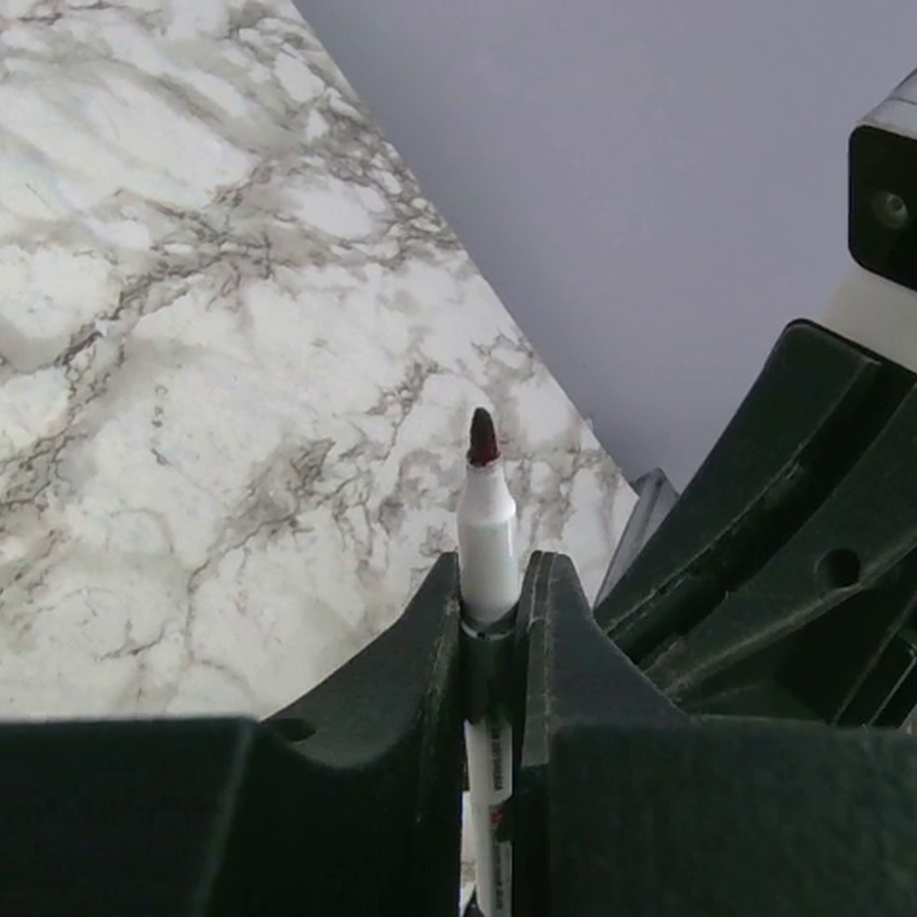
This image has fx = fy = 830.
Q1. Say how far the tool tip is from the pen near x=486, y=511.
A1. 47 millimetres.

